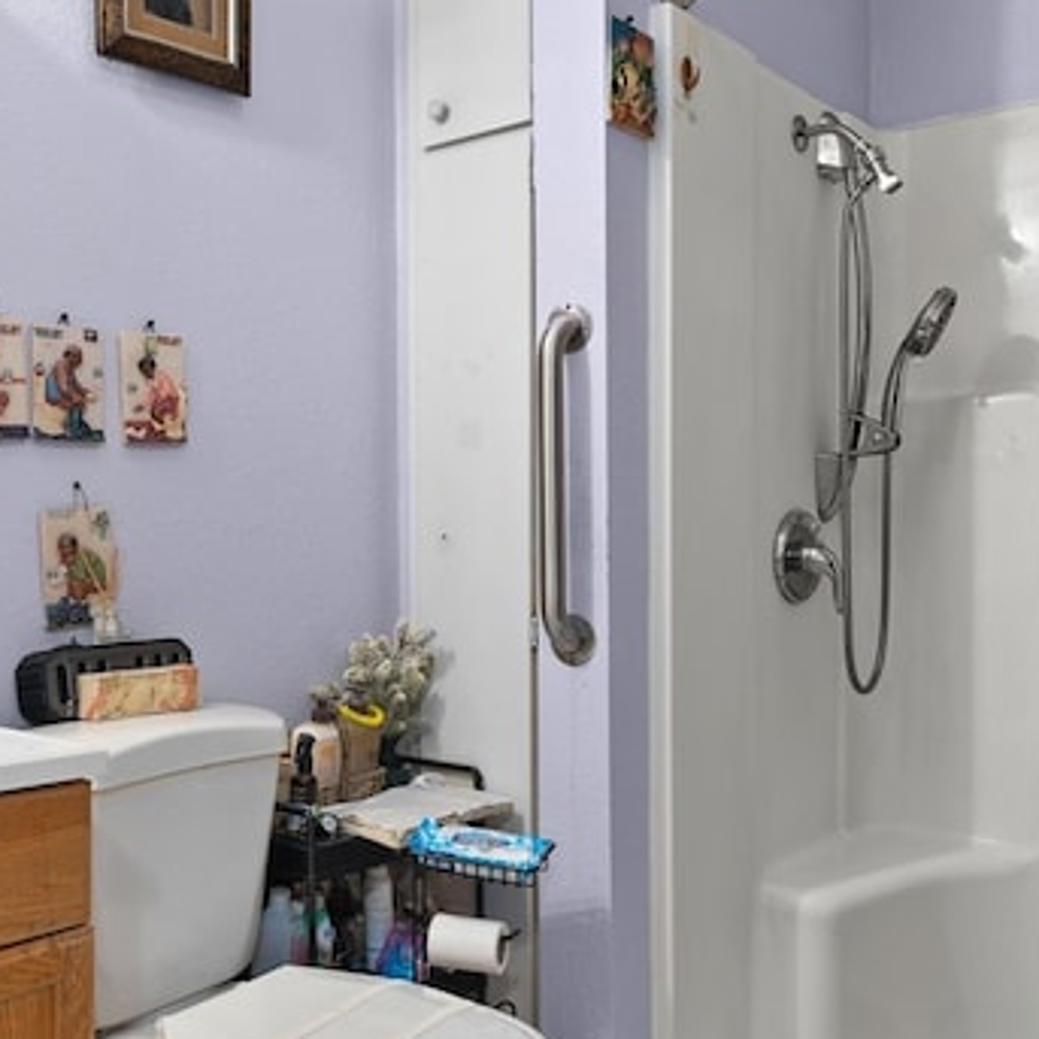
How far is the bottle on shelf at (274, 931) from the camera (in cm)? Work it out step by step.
Opposite edges: (281, 886), (263, 973)
True span ≈ 12.1 cm
Span in the image = √((281 − 263)² + (973 − 886)²) = 89 px
Focal length ≈ 1270 px
Distance from the camera = focal length × true span ÷ span in the image = 1270 × 12.1 ÷ 89 = 172.7 cm
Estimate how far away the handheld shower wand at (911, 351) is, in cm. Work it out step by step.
Opposite edges: (945, 285), (885, 431)
True span ≈ 28.4 cm
Span in the image = √((945 − 885)² + (431 − 285)²) = 158 px
Distance from the camera = focal length × true span ÷ span in the image = 1270 × 28.4 ÷ 158 = 228.3 cm
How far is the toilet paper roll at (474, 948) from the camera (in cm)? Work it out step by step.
Opposite edges: (425, 939), (508, 949)
True span ≈ 11.3 cm
Span in the image = √((508 − 425)² + (949 − 939)²) = 84 px
Distance from the camera = focal length × true span ÷ span in the image = 1270 × 11.3 ÷ 84 = 170.8 cm
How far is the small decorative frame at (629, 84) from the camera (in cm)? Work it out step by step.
Opposite edges: (634, 20), (631, 135)
True span ≈ 16.7 cm
Span in the image = √((634 − 631)² + (135 − 20)²) = 115 px
Distance from the camera = focal length × true span ÷ span in the image = 1270 × 16.7 ÷ 115 = 184.4 cm
